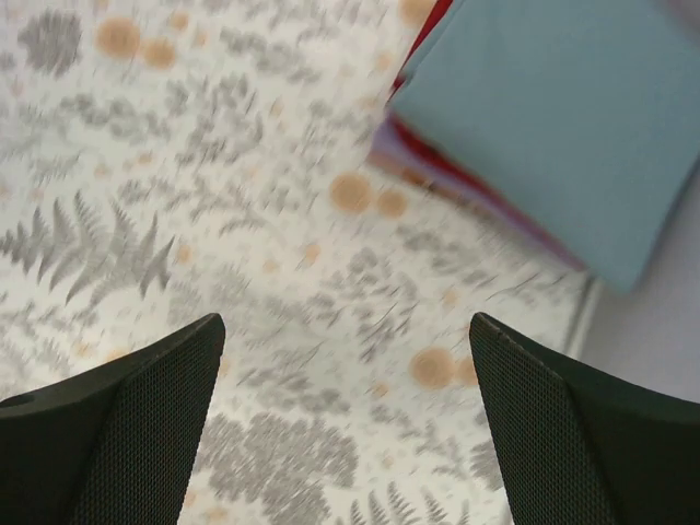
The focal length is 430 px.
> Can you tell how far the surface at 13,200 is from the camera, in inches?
15.0 in
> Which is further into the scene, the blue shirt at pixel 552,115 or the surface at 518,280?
the surface at 518,280
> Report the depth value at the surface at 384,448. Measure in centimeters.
39.3 cm
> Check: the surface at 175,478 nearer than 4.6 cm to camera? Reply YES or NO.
NO
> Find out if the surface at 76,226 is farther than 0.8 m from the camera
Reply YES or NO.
NO
